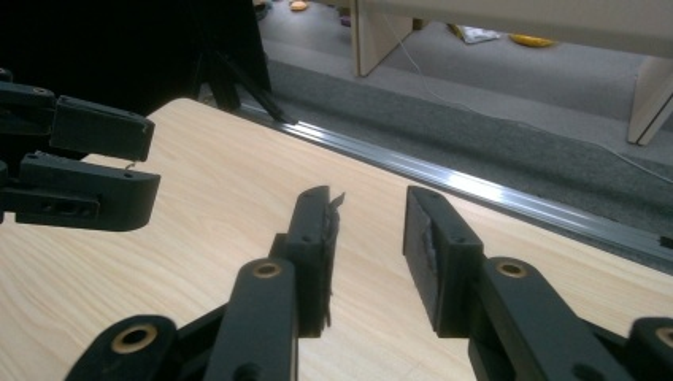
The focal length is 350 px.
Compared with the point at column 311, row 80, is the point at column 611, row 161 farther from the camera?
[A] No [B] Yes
[A]
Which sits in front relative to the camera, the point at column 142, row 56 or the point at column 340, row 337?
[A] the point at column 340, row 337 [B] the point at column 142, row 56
[A]
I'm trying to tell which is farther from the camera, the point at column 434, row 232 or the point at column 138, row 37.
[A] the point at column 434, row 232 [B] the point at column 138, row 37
[B]
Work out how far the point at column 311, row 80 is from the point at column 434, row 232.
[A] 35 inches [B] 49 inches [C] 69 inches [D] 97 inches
[C]
